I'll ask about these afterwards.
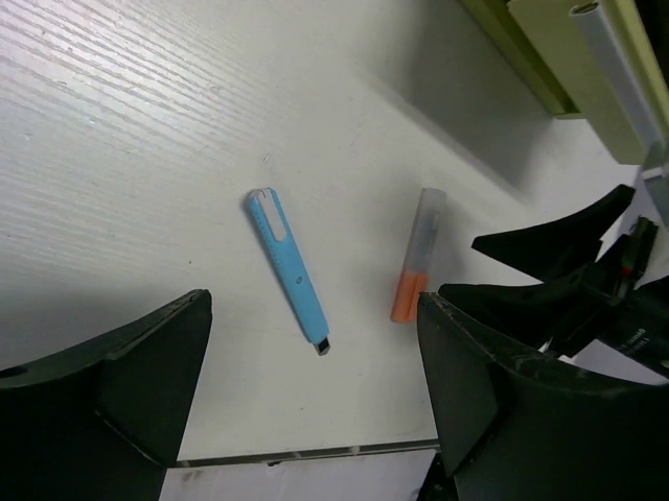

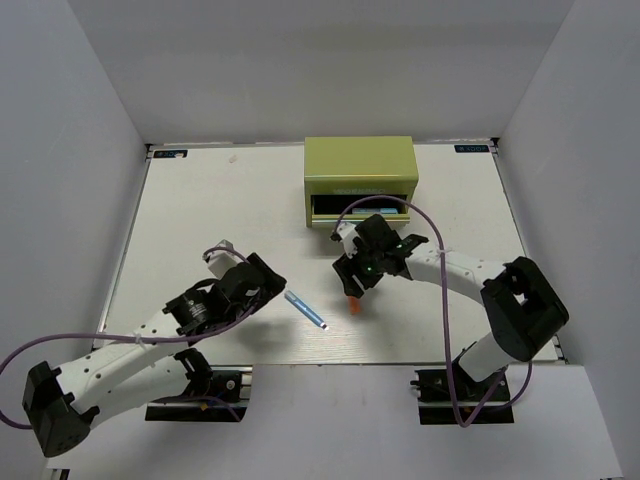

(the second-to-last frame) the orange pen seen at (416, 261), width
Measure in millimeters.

24 millimetres

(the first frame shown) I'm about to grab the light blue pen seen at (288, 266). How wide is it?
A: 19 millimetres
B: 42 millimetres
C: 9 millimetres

A

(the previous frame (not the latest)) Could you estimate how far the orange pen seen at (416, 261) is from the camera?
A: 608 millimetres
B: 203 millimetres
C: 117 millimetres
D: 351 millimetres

D

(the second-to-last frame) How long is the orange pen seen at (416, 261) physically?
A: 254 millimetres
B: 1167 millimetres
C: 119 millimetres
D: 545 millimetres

C

